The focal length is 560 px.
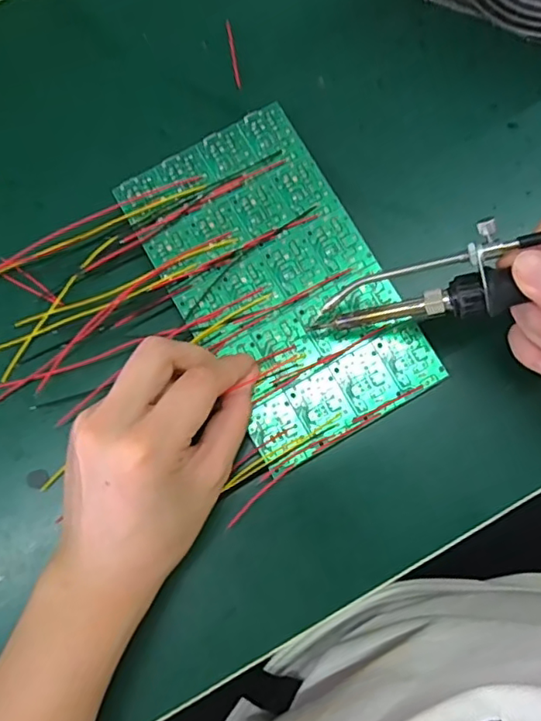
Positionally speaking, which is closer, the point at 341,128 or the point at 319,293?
the point at 319,293

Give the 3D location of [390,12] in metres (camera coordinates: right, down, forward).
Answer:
(0.072, -0.210, 0.340)

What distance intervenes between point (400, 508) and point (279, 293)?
12.7cm

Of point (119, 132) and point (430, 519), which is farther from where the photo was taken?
point (119, 132)

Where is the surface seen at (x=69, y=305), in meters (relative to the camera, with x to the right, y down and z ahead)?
(-0.108, -0.029, 0.303)

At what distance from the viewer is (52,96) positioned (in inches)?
13.16

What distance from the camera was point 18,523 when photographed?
0.942ft

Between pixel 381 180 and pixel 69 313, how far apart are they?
0.189 meters

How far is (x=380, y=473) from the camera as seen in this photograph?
29.3 cm

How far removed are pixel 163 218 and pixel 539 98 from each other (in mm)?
228

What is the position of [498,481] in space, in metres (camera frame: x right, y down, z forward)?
(0.117, 0.062, 0.289)

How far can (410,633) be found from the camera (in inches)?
11.83

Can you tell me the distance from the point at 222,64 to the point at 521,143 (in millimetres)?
179

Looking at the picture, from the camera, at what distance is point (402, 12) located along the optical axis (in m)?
0.339

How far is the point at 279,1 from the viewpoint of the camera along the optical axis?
34.1 centimetres

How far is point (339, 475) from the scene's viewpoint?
0.958 feet

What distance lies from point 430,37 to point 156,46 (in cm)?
16.3

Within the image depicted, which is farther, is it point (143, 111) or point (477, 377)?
point (143, 111)

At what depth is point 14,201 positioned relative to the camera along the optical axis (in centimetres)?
31.8

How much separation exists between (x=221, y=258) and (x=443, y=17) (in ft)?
0.664

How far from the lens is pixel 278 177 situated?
303 millimetres
